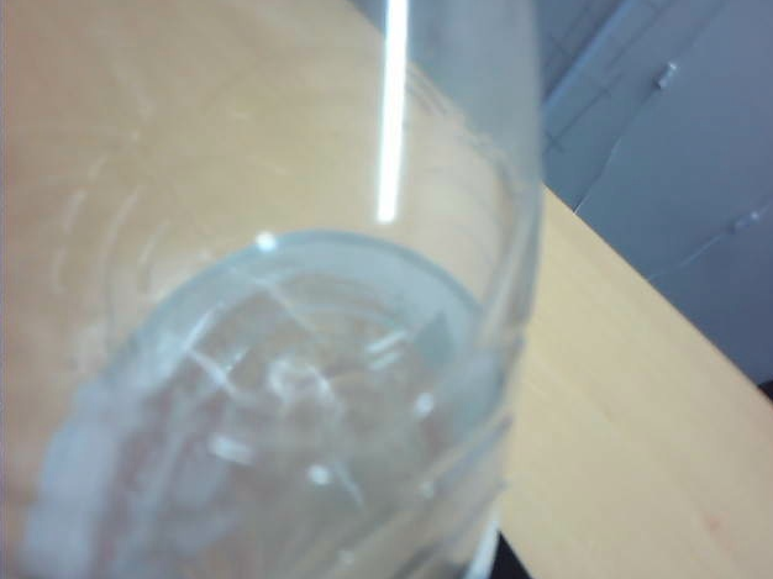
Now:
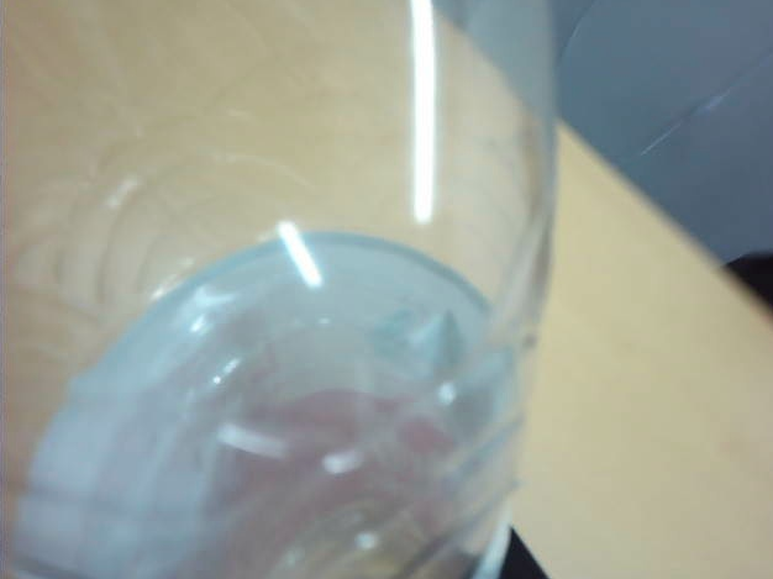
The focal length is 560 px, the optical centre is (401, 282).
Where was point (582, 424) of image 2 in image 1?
[563, 466]
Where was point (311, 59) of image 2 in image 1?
[345, 144]
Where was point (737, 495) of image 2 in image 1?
[727, 560]
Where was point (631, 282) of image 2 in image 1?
[629, 352]
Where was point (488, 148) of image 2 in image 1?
[496, 225]
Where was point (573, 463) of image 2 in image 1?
[549, 498]
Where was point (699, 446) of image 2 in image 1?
[688, 508]
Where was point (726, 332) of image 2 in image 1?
[730, 411]
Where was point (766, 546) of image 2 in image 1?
out of view
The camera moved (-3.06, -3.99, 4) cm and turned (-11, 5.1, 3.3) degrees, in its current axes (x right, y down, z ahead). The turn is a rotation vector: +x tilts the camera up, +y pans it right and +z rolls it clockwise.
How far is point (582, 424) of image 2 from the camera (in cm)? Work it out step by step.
Same point in image 1: (563, 466)
Lens distortion: small
Corrected for the turn = (563, 466) rotated by (11, -5.1, -3.3) degrees = (511, 343)
Parallax in y = 343 - 424 = -81 px
Pixels from centre = 343 - 282 = 61 px
Depth = (focal length × move down - pixels from centre × move ahead) / parallax = (560 × (-3.99) - 61 × 4) / (-81) = (-2234.4 - 244) / (-81) = -2478.4 / (-81) = 30.6 cm
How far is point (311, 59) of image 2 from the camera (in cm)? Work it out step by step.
Same point in image 1: (345, 144)
Lens distortion: small
Corrected for the turn = (345, 144) rotated by (11, -5.1, -3.3) degrees = (276, 25)
Parallax in x = 276 - 311 = -35 px
Pixels from centre = 276 - 401 = -125 px
Depth = (focal length × move right - pixels from centre × move ahead) / parallax = (560 × (-3.06) - (-125) × 4) / (-35) = (-1713.6 - (-500)) / (-35) = -1213.6 / (-35) = 34.7 cm
